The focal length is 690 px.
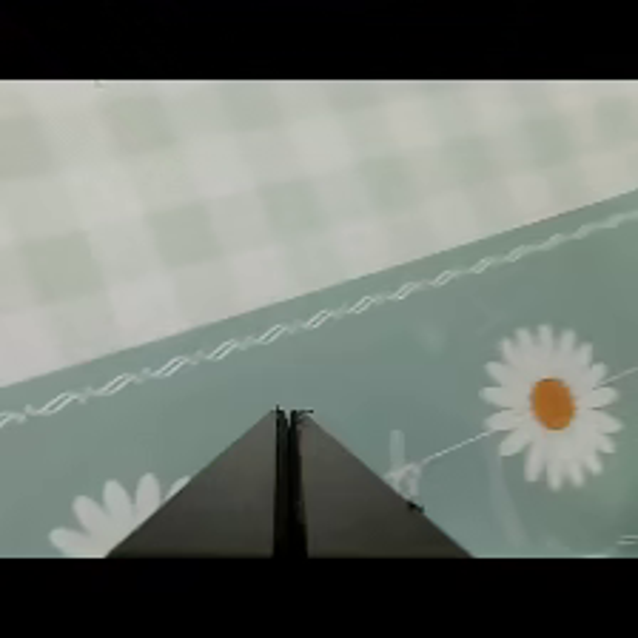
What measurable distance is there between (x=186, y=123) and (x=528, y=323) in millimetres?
278

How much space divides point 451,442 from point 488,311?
99 millimetres

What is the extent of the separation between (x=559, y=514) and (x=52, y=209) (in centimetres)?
39.3

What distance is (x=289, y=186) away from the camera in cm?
44.7

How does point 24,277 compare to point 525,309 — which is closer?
point 24,277

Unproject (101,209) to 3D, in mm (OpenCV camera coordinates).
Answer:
(-115, -71, 402)

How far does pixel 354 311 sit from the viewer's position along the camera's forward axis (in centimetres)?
45.0

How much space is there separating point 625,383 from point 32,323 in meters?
0.42

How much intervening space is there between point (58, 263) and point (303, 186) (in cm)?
16.3

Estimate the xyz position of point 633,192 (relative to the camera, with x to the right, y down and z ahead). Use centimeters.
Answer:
(27.7, -11.3, 56.3)

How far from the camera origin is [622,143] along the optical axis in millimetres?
553

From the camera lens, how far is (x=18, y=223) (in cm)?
38.4

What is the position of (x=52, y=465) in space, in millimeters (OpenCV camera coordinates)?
(-134, 75, 375)

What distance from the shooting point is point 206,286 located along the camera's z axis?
0.42 metres

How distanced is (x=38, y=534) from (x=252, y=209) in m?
0.23

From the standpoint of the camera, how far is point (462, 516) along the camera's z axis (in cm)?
45.6

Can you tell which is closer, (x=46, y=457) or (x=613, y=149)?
(x=46, y=457)

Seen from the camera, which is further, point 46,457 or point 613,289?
point 613,289

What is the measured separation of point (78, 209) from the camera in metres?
0.40

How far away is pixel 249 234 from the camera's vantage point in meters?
0.43

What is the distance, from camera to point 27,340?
0.38m
